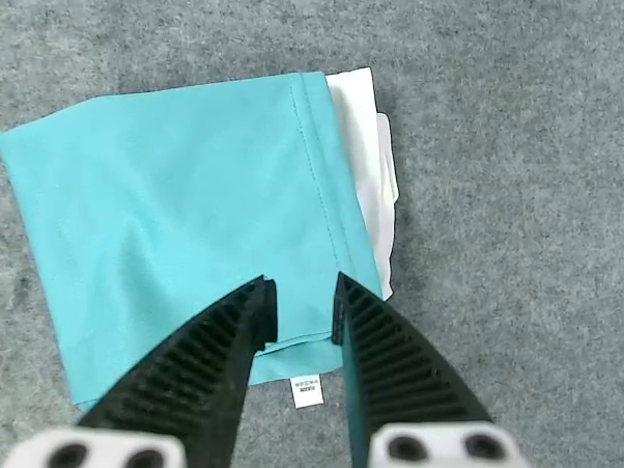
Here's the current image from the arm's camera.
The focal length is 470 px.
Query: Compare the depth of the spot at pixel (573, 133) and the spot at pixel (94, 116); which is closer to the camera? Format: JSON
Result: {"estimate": "spot at pixel (94, 116)"}
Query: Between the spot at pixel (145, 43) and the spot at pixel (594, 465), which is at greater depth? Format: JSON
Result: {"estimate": "spot at pixel (594, 465)"}
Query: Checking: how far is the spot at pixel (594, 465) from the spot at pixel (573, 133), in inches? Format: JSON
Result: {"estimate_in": 8.3}
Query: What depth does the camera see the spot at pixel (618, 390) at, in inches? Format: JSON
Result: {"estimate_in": 11.9}
